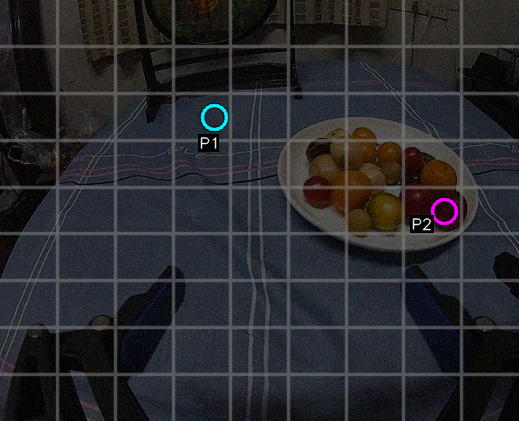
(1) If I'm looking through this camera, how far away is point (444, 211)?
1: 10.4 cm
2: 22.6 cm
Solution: 2
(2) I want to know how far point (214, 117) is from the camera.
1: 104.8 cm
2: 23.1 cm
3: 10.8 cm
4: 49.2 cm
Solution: 4
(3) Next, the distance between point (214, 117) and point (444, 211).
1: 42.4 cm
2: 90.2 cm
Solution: 1
